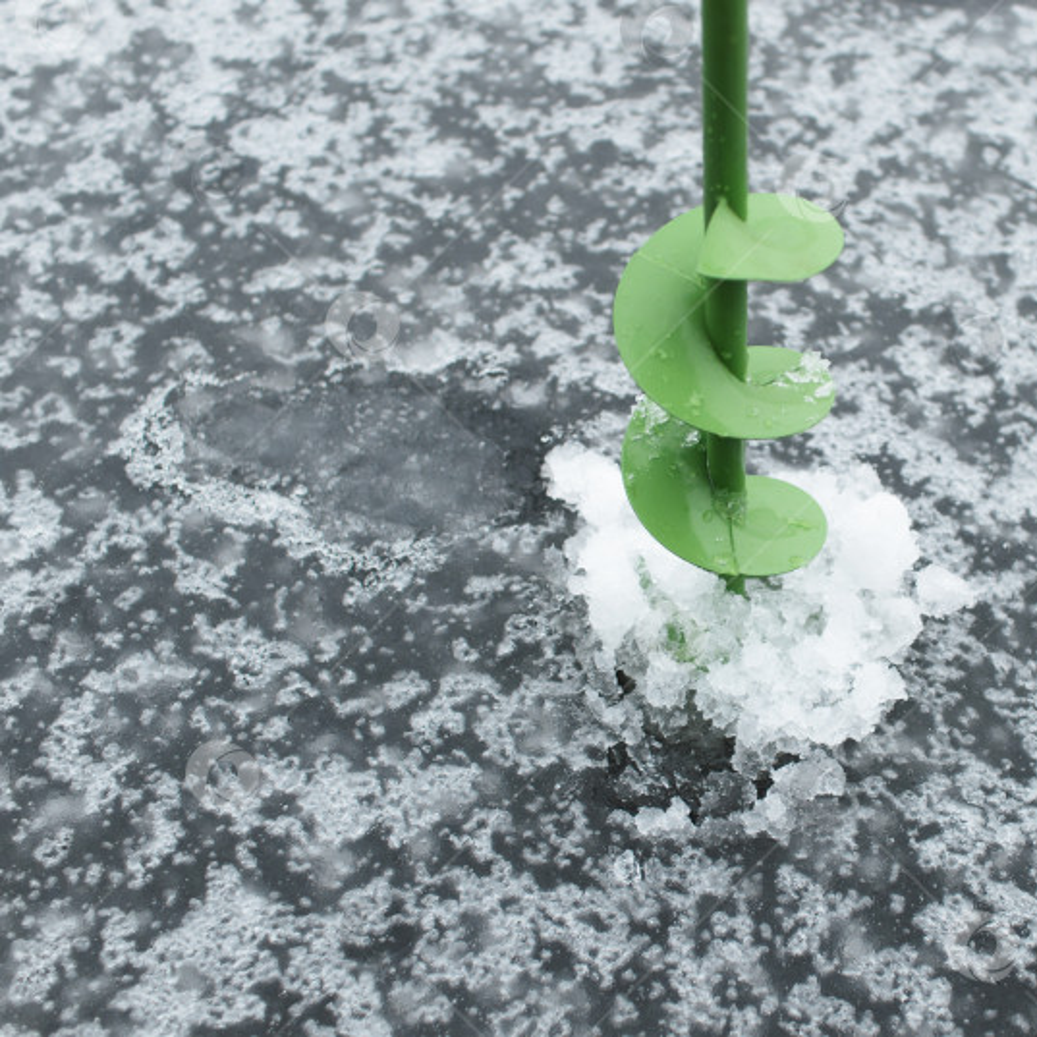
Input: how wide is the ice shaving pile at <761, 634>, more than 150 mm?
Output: yes
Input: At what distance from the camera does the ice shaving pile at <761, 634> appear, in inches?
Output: 47.1 in
